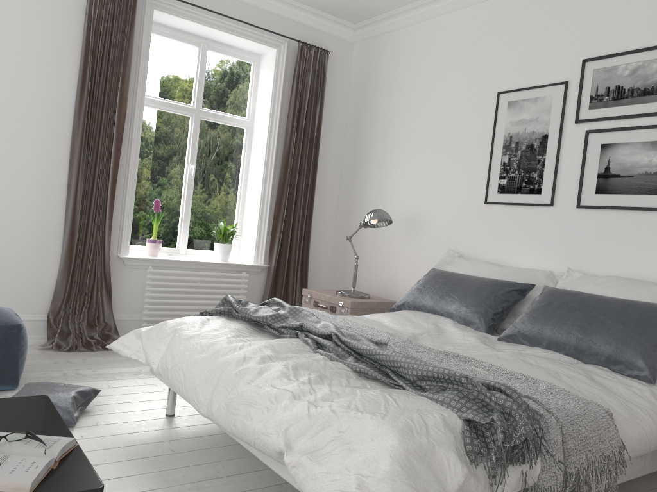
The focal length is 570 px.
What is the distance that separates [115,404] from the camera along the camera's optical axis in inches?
119

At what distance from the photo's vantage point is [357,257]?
14.7 feet

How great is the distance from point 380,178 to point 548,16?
6.11 ft

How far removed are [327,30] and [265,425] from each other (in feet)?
14.3

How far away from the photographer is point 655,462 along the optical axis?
2.33 metres

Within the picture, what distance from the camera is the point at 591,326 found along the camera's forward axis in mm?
2757

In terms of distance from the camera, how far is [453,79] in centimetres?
446

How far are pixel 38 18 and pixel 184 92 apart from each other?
129 centimetres

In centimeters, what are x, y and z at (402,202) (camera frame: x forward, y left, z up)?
(483, -63, 37)

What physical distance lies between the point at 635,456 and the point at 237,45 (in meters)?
4.43

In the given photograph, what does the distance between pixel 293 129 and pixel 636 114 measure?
9.14ft

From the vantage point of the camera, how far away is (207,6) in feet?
15.2

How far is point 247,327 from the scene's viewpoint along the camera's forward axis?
2847mm

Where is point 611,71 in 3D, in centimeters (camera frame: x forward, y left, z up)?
(344, -171, 106)

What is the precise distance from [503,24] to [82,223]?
11.2 feet

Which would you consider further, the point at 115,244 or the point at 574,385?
the point at 115,244

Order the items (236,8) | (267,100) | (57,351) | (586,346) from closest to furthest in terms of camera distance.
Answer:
(586,346)
(57,351)
(236,8)
(267,100)

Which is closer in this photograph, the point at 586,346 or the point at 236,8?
the point at 586,346

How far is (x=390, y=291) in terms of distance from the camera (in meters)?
4.87

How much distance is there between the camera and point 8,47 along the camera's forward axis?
385 centimetres

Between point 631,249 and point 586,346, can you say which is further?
point 631,249

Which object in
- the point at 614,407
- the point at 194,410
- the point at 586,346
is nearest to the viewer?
the point at 614,407

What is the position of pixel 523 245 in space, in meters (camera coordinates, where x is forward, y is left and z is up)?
(3.85, -1.32, 0.00)
